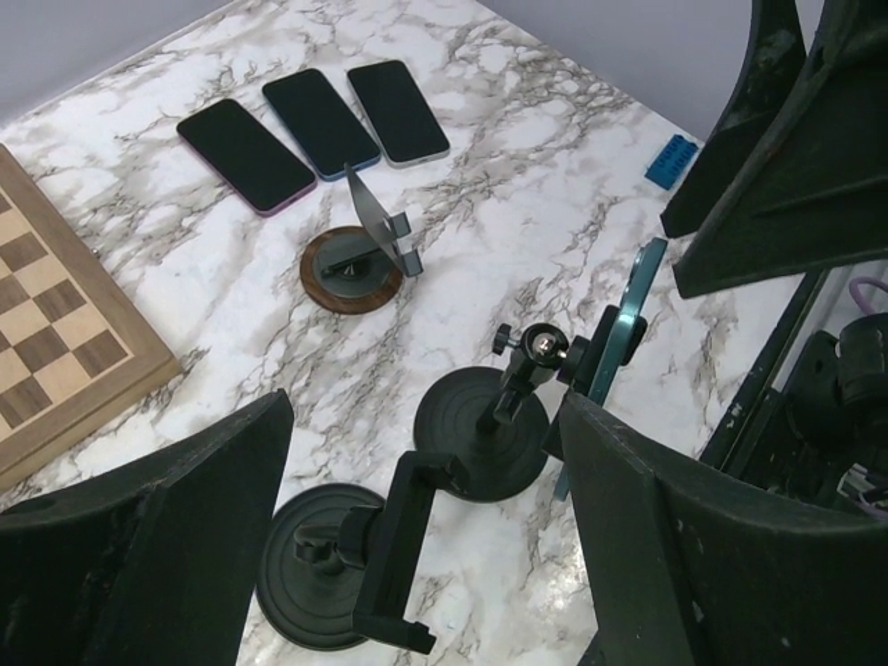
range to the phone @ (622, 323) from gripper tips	12.4cm
